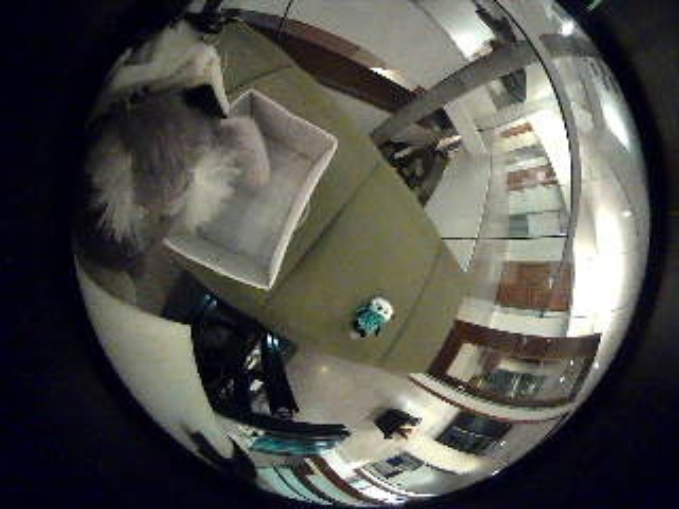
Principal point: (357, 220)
<question>The surface at (x=412, y=158) is how far from the surface at (x=298, y=306)? Round it. Answer in a sentence.</question>
<answer>I get 576 cm.</answer>
<question>The surface at (x=247, y=247) is how far from the surface at (x=455, y=151)? Round it. Answer in a sentence.</question>
<answer>I get 694 cm.</answer>
<question>The surface at (x=361, y=92) is how far from the surface at (x=344, y=185)? Round it. Answer in a sentence.</question>
<answer>I get 489 cm.</answer>
<question>Camera-to-surface at (x=340, y=141) range? Round it. Answer in a sentence.</question>
<answer>I'd say 54 cm.</answer>
<question>Say the depth of the surface at (x=412, y=158). Round it. Answer in a sentence.</question>
<answer>It's about 527 cm away.</answer>
<question>Is the surface at (x=247, y=247) in front of the surface at (x=361, y=92), as seen from the camera? Write 1 for yes and 0 for no.</question>
<answer>1</answer>
